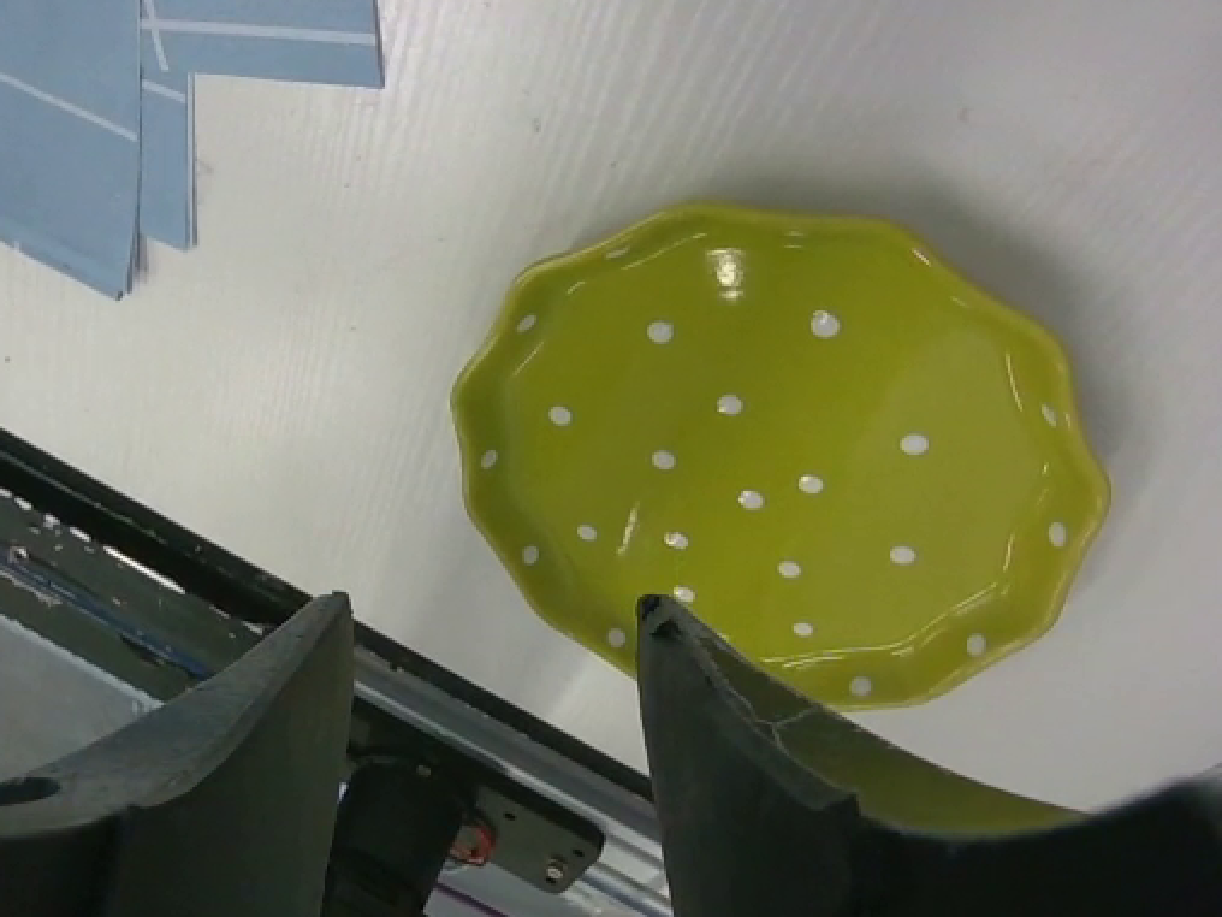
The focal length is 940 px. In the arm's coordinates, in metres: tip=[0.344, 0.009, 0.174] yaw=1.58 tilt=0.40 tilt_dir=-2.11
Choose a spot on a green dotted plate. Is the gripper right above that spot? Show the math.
Green dotted plate: at (770, 419)
Going straight down, the gripper lands at: (678, 240)
Offset right in the image ≈ 0.034 m
Offset up in the image ≈ -0.055 m
Image right, in the arm's axes = (cos(yaw), sin(yaw)) = (cos(1.58), sin(1.58)) = (-0.009, 1.000)
Image up, in the arm's axes = (-sin(yaw), cos(yaw)) = (-1.000, -0.009)
Move = offset right * image right + offset up * image up = 0.034 * (-0.009, 1.000) + (-0.055) * (-1.000, -0.009) = (0.055, 0.034) m
Goal = tip + move = (0.344, 0.009) + (0.055, 0.034) = (0.399, 0.043) m
Length of the move = sqrt(0.055^2 + 0.034^2) = 0.065 m
Lined up (within 0.02 m)? 0.065 >= 0.02, so no
